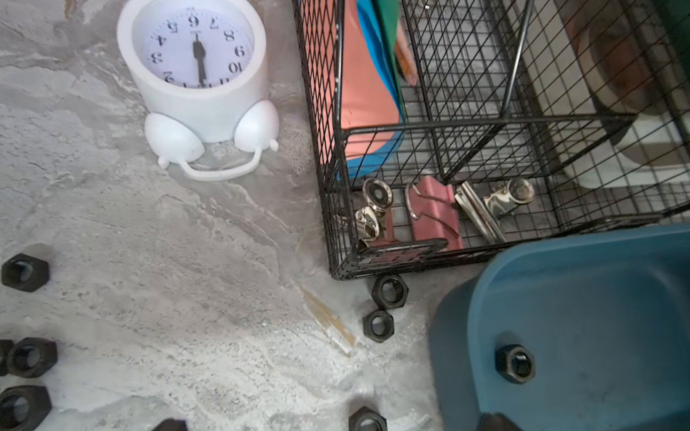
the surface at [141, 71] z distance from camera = 183 millimetres.
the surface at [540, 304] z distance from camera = 227 millimetres.
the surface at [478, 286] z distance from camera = 152 millimetres.
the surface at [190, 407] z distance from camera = 165 millimetres.
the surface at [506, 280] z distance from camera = 226 millimetres.
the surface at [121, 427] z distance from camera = 155 millimetres.
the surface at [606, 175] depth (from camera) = 223 millimetres.
